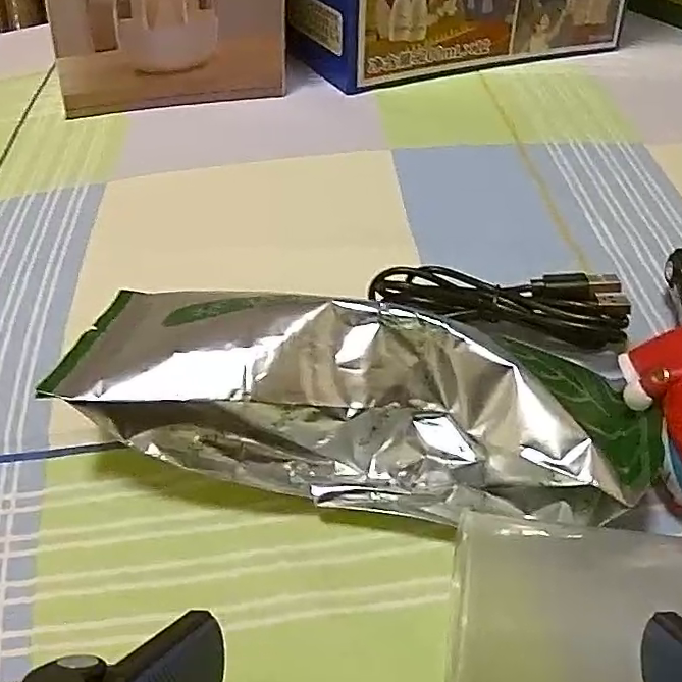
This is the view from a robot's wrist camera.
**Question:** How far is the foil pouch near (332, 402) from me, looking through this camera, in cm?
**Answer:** 22

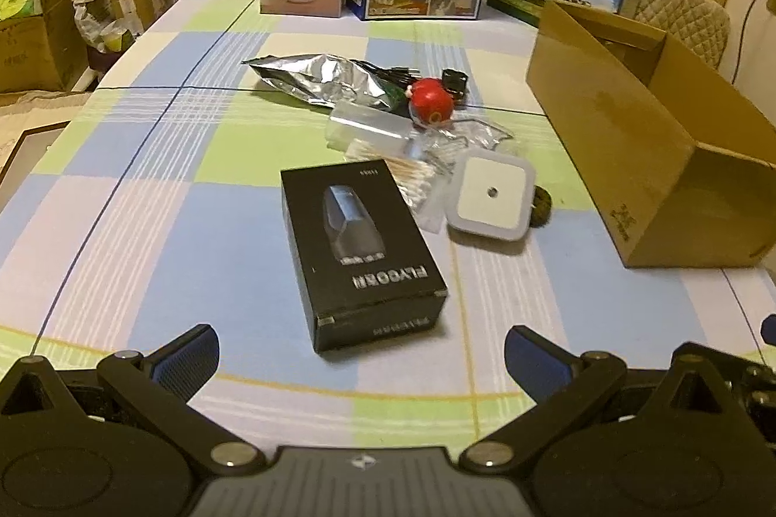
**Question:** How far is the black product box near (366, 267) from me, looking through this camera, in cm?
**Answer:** 25

